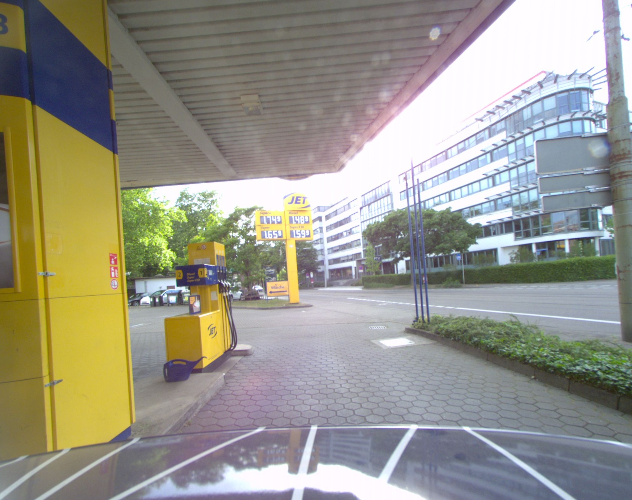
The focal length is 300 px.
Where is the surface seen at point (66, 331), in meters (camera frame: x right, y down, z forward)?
(-1.82, 0.59, 2.11)

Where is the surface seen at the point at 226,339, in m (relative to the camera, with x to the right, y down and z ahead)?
(-1.79, 1.80, 5.82)

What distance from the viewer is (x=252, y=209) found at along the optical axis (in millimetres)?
26484

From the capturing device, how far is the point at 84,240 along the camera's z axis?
2413 millimetres

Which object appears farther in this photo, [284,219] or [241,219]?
[241,219]

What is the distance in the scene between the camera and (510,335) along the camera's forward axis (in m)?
5.49

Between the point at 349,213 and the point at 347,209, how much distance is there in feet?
5.06

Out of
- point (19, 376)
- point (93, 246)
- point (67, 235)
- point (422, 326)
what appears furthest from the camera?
point (422, 326)

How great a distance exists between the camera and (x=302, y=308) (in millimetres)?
18810

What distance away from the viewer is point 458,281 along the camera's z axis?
30.3 m

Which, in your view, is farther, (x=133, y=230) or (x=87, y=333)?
(x=133, y=230)

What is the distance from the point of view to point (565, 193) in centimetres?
641

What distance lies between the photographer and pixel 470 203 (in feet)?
136

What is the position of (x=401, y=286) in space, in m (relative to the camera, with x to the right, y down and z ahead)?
(10.94, 4.68, 37.53)

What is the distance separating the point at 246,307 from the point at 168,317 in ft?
15.8

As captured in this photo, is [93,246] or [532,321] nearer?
[93,246]

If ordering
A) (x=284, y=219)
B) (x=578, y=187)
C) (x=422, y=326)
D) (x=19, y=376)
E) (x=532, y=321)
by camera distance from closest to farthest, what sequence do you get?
(x=19, y=376) < (x=578, y=187) < (x=422, y=326) < (x=532, y=321) < (x=284, y=219)

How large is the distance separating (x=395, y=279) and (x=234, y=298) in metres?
24.7

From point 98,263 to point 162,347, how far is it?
2412 mm

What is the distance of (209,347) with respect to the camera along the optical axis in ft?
16.1

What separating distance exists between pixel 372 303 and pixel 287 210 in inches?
349

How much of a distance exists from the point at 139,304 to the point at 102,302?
31.8 m

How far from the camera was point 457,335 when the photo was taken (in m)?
6.17
